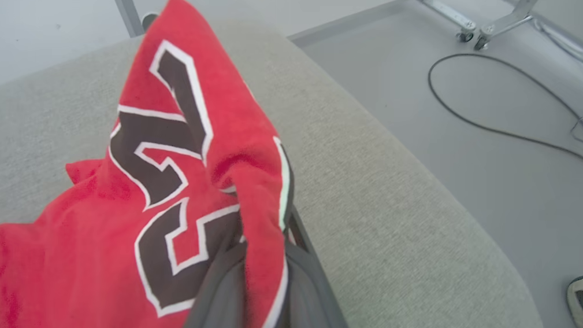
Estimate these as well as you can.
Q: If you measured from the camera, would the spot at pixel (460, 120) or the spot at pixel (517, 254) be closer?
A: The spot at pixel (517, 254)
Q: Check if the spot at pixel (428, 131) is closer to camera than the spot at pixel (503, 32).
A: Yep
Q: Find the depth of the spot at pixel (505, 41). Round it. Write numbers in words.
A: Eighty-five centimetres
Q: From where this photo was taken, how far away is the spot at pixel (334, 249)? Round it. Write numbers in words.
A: Twenty-one centimetres
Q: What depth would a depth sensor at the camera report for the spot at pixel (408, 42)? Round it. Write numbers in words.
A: Eighty-four centimetres
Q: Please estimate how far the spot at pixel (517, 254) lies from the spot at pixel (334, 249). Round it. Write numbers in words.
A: Fifty-one centimetres
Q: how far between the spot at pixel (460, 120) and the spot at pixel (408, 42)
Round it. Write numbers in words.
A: Twenty-nine centimetres
